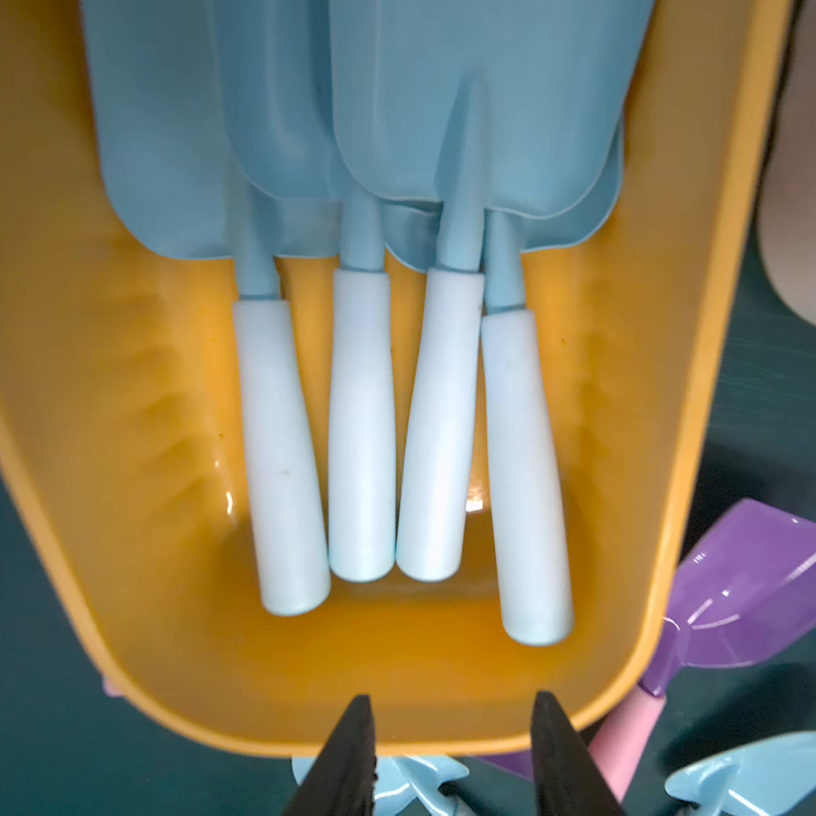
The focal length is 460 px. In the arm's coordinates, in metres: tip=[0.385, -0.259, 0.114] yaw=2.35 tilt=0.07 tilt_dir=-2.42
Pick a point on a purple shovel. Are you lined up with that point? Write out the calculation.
Purple shovel: pixel (771, 570)
Spot straight below the gripper: (454, 500)
Gap right in the picture ≈ 0.128 m
Gap up in the picture ≈ -0.038 m
Picture right, in the arm's axes = (cos(yaw), sin(yaw)) = (cos(2.35), sin(2.35)) = (-0.703, 0.711)
Picture up, in the arm's axes = (-sin(yaw), cos(yaw)) = (-0.711, -0.703)
Move = gap right × picture right + gap up × picture up = 0.128 × (-0.703, 0.711) + (-0.038) × (-0.711, -0.703) = (-0.063, 0.118) m
Target = tip + move = (0.385, -0.259) + (-0.063, 0.118) = (0.322, -0.141) m
Length of the move = √((-0.063)² + 0.118²) = 0.134 m
Lined up (within 0.02 m)? 0.134 ≥ 0.02, so no
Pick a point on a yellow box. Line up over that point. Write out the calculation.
Yellow box: pixel (87, 335)
Spot straight below the gripper: (454, 500)
Gap right in the picture ≈ -0.102 m
Gap up in the picture ≈ 0.057 m
Picture right, in the arm's axes = (cos(yaw), sin(yaw)) = (cos(2.35), sin(2.35)) = (-0.703, 0.711)
Picture up, in the arm's axes = (-sin(yaw), cos(yaw)) = (-0.711, -0.703)
Move = gap right × picture right + gap up × picture up = -0.102 × (-0.703, 0.711) + 0.057 × (-0.711, -0.703) = (0.031, -0.113) m
Target = tip + move = (0.385, -0.259) + (0.031, -0.113) = (0.416, -0.372) m
Length of the move = √(0.031² + (-0.113)²) = 0.117 m
Already lined up (within 0.02 m)? 0.117 ≥ 0.02, so no
